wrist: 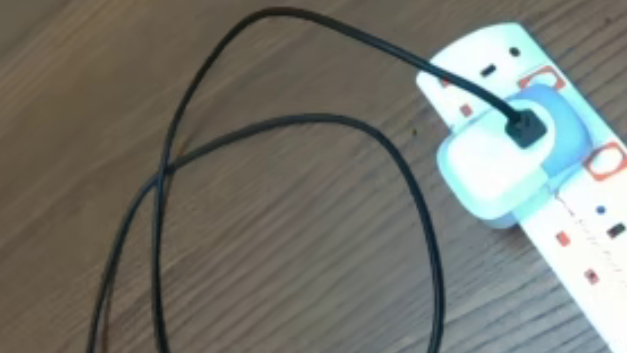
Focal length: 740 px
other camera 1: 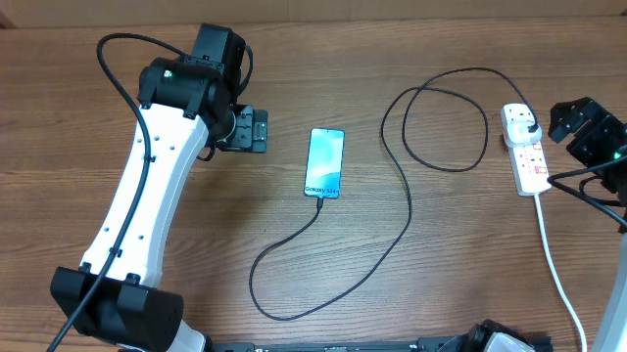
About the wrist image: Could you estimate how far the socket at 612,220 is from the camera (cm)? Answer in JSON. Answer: {"value_cm": 34.4}
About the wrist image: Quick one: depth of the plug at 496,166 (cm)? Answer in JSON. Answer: {"value_cm": 34.6}
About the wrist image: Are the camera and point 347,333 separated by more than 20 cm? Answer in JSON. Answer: {"value": true}
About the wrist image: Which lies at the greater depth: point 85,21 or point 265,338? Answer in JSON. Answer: {"value": "point 85,21"}
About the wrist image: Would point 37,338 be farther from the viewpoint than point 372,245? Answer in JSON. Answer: {"value": true}
